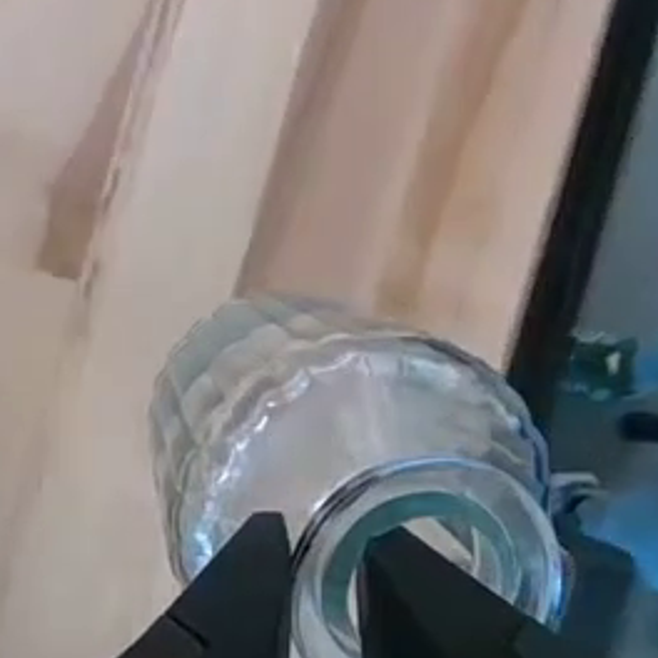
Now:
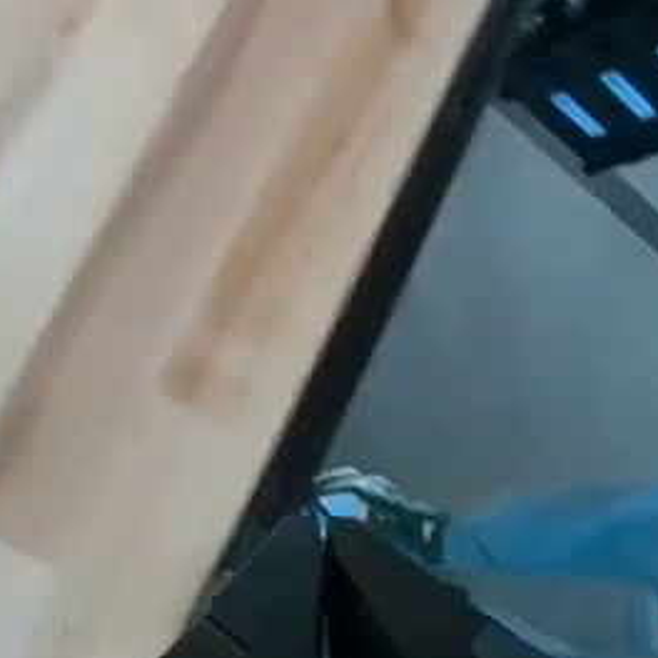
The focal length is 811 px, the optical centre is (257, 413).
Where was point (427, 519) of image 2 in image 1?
[612, 351]
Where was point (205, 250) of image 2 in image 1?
[395, 152]
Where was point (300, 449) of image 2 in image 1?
[537, 359]
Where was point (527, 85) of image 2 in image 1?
out of view
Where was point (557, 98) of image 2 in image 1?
out of view
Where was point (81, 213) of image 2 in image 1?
[250, 143]
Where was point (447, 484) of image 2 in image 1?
[624, 313]
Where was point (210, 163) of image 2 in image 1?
[384, 44]
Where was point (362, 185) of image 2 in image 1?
[566, 24]
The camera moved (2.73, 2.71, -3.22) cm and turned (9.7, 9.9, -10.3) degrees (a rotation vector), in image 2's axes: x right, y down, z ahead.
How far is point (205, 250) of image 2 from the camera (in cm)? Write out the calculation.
In image 1: (395, 152)
Lens distortion: small
With the camera's turn undone = (395, 152) rotated by (-9.7, -9.9, 10.3) degrees = (282, 315)
Disparity in x = 282 - 205 = 77 px
Pixels from centre = 282 - 257 = 25 px
Depth = (focal length * move right - pixels from centre * move ahead) / disparity = (811 * 2.73 - 25 * (-3.22)) / 77 = (2214.03 - (-80.5)) / 77 = 2294.53 / 77 = 29.8 cm
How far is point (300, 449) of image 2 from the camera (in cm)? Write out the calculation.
In image 1: (537, 359)
Lens distortion: small
With the camera's turn undone = (537, 359) rotated by (-9.7, -9.9, 10.3) degrees = (382, 533)
Disparity in y = 533 - 449 = 84 px
Pixels from centre = 533 - 413 = 120 px
Depth = (focal length * move down - pixels from centre * move ahead) / disparity = (811 * 2.71 - 120 * (-3.22)) / 84 = (2197.81 - (-386.4)) / 84 = 2584.21 / 84 = 30.8 cm
